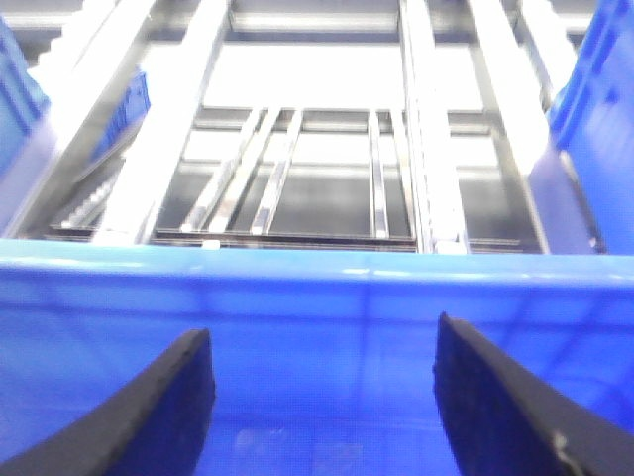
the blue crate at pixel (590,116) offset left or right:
23.0 cm to the right
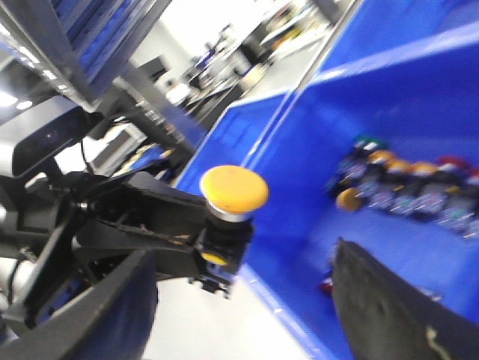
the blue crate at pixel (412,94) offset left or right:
21.9 cm to the right
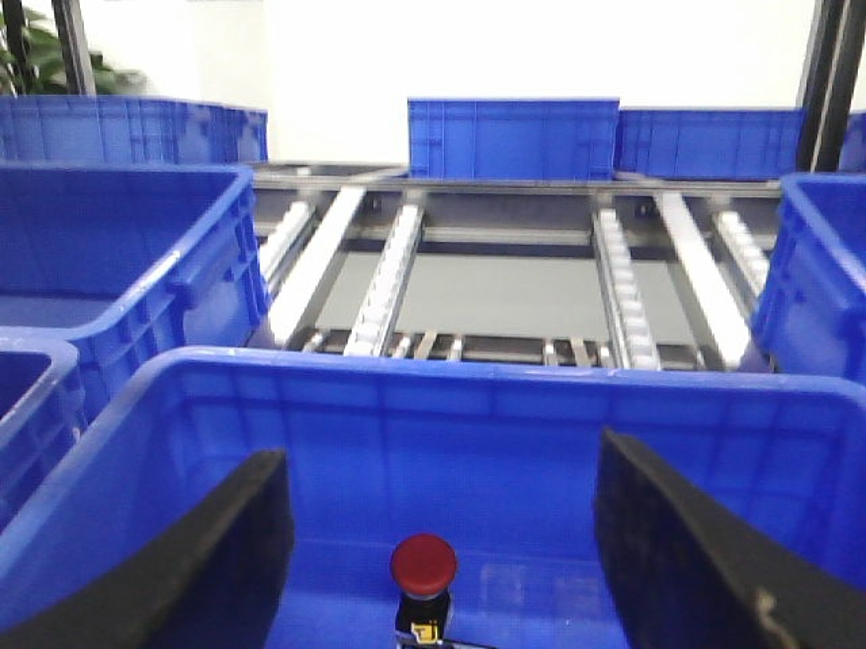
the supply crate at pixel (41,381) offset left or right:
23.5 cm to the left
